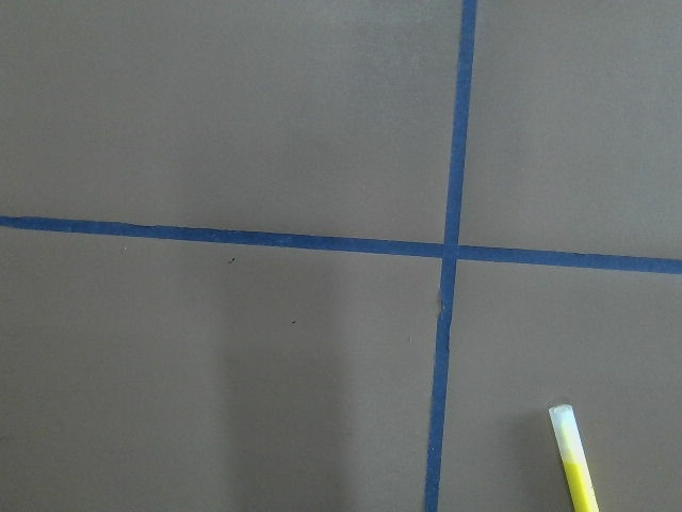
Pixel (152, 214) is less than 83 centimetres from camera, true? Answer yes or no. Yes.
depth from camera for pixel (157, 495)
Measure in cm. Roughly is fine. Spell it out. Thirty-eight centimetres.
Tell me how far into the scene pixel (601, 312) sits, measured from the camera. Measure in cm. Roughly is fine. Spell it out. Thirty-five centimetres.
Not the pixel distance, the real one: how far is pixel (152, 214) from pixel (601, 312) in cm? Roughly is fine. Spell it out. Thirty-three centimetres.
